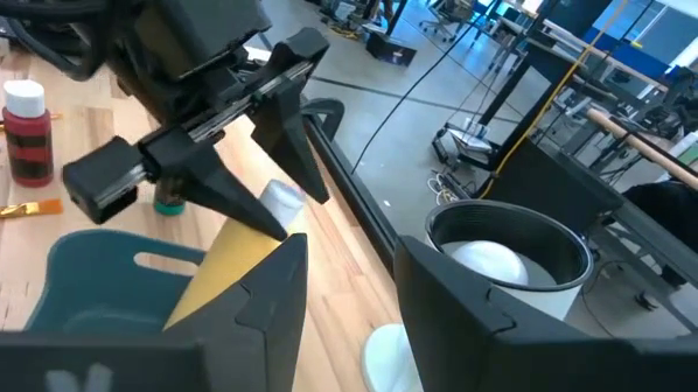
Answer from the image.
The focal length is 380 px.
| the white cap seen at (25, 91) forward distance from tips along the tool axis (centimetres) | 23 |
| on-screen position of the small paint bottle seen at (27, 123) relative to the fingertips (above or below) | above |
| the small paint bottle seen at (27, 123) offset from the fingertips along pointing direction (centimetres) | 23 |
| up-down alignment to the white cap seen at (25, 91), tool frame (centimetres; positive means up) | 4 |
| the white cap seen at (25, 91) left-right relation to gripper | left |
